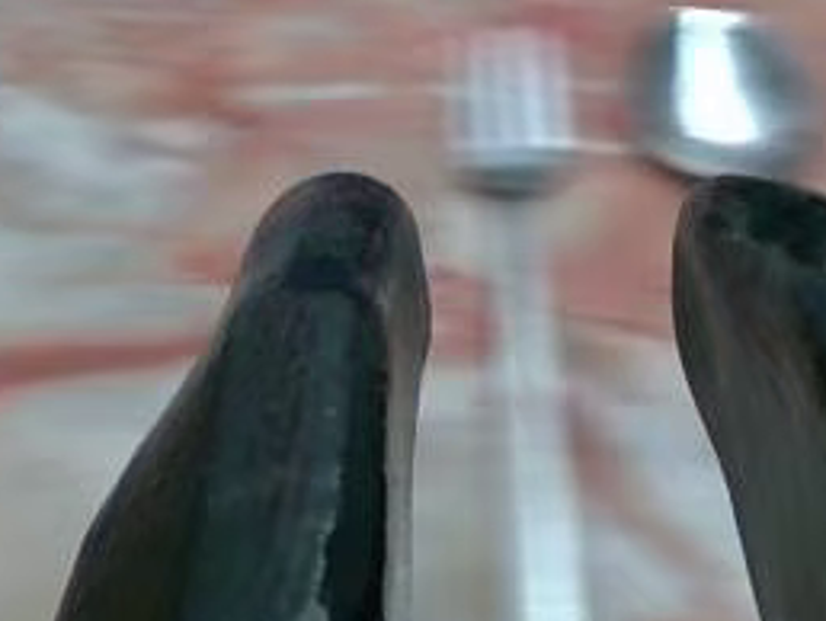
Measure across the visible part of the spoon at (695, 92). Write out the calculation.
True size ≈ 3.9 cm
Edges: (632, 92), (808, 92)
Apparent size = 808 - 632 = 176 px
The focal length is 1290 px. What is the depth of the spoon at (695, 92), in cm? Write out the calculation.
Depth = focal length × true size / apparent size = 1290 × 3.9 / 176 = 28.6 cm
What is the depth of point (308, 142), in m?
0.300
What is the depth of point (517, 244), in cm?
25.9
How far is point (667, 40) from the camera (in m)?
0.307
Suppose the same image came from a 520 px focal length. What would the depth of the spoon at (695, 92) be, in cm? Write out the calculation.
Depth = focal length × true size / apparent size = 520 × 3.9 / 176 = 11.5 cm
